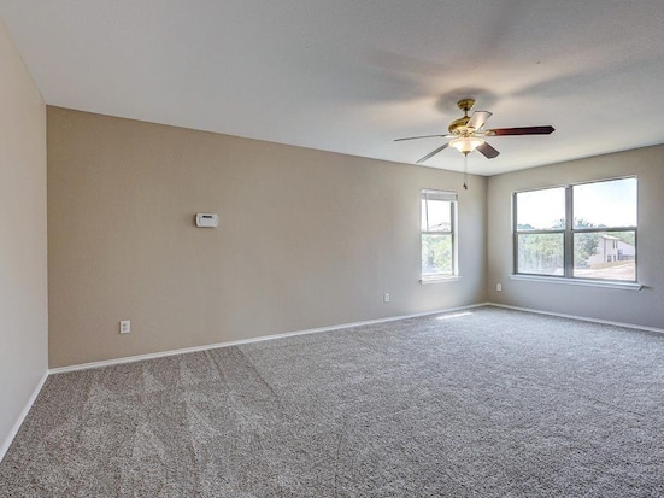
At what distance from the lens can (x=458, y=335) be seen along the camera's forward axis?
14.3 ft

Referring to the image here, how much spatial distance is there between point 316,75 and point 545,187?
457cm

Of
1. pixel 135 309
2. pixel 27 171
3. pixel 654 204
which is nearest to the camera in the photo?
pixel 27 171

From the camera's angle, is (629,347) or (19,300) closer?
(19,300)

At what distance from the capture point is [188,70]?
8.53 ft

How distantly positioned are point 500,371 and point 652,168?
11.8ft

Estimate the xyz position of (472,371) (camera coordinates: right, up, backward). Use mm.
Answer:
(1276, -1110, -3171)

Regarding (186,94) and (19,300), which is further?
(186,94)

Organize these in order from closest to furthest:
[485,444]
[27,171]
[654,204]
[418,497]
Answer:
[418,497]
[485,444]
[27,171]
[654,204]

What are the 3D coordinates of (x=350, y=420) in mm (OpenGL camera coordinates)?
(122, -1136, -2346)

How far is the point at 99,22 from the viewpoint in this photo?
204cm

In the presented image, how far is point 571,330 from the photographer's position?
14.8ft

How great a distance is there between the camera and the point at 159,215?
3680 millimetres

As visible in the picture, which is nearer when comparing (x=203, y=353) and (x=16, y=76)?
(x=16, y=76)

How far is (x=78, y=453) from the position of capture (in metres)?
2.00

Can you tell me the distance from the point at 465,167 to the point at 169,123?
4388mm

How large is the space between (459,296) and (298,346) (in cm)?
339

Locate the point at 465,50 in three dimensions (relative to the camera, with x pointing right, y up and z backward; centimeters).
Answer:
(87, 129, -227)

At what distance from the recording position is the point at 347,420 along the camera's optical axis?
2.34m

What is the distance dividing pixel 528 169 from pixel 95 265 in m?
6.19

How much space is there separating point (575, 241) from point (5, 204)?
644 centimetres

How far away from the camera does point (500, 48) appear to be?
2.25m

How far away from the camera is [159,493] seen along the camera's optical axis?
5.50ft
